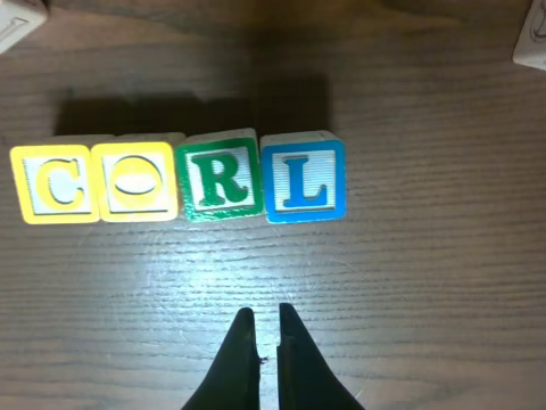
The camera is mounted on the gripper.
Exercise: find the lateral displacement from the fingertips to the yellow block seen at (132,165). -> 1.8 in left
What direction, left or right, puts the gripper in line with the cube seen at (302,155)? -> Right
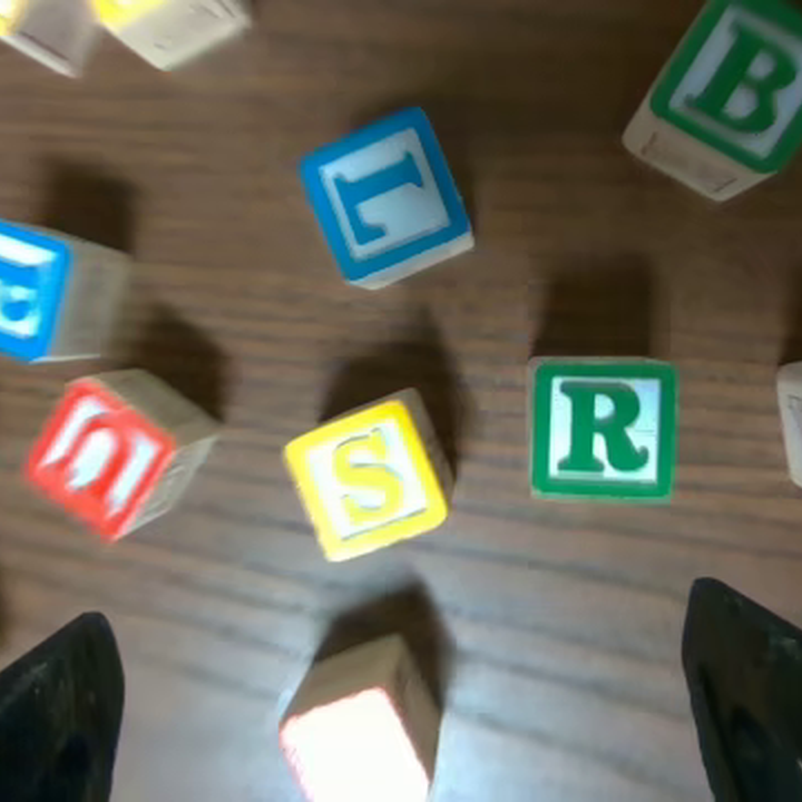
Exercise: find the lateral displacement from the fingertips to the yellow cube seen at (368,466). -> 0.1 in left
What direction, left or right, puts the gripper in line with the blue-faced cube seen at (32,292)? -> Left
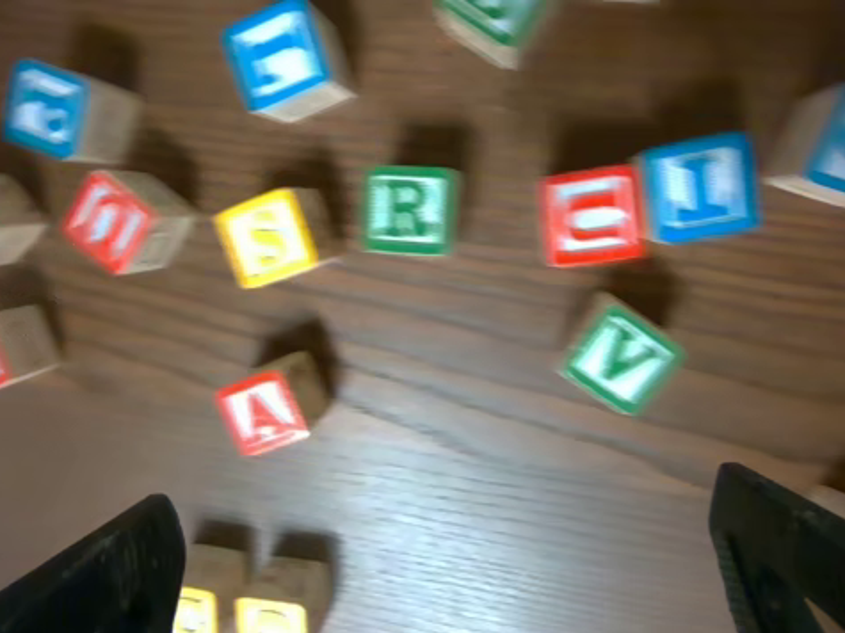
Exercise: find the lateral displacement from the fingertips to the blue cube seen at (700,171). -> 3.3 in right
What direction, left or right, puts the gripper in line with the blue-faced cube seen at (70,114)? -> Left
